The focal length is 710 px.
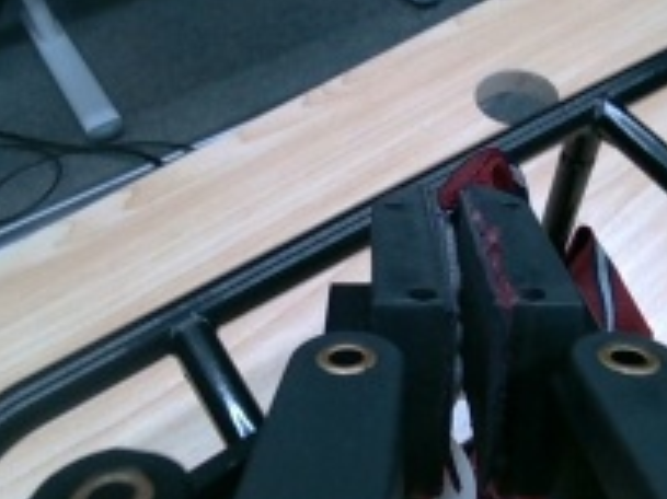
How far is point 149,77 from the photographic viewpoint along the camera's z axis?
143.3cm

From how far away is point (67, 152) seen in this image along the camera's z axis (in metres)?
1.327

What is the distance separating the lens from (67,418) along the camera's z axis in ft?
1.035

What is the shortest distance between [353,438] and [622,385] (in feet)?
0.085

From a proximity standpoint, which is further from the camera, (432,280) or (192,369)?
(192,369)

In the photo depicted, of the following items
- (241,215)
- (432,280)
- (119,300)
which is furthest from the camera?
(241,215)

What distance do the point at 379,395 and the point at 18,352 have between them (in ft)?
1.018

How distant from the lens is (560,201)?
0.159 meters

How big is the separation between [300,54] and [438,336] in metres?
1.422

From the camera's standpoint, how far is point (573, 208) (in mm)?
160

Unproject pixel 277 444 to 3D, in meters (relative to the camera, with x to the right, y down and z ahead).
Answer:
(-0.005, 0.016, 0.061)

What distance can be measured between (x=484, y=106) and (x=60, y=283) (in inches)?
9.81

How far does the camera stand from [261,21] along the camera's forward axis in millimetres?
1516

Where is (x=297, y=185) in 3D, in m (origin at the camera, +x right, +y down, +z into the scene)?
(-0.019, -0.035, 0.385)

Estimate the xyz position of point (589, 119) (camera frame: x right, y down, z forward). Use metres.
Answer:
(0.051, -0.026, 0.136)

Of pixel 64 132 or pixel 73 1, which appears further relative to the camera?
pixel 73 1

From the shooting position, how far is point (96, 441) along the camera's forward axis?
1.011 feet

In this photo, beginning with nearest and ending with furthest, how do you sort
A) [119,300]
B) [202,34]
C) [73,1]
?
[119,300] → [202,34] → [73,1]

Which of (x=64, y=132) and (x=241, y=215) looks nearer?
(x=241, y=215)

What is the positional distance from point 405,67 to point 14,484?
11.95 inches

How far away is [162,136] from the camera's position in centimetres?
132.4

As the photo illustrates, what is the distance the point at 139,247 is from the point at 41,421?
26.6cm

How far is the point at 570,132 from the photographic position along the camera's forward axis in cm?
13.6
